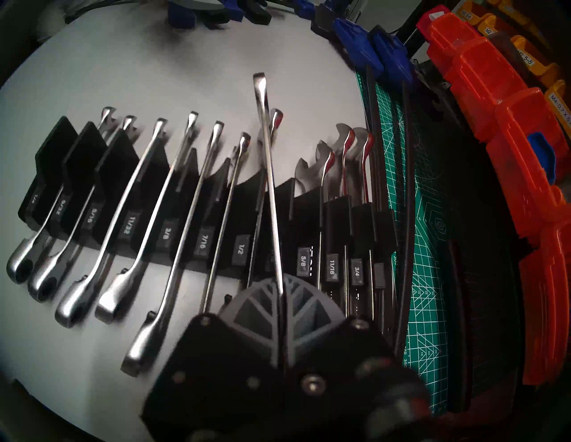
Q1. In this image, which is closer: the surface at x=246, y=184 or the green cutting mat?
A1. The surface at x=246, y=184.

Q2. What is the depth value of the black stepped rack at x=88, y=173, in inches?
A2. Around 4.1 inches.

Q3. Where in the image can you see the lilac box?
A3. No lilac box in this image.

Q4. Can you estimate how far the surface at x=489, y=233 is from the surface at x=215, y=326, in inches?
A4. Around 14.9 inches.

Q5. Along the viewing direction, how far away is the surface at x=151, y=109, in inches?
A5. Around 6.0 inches.

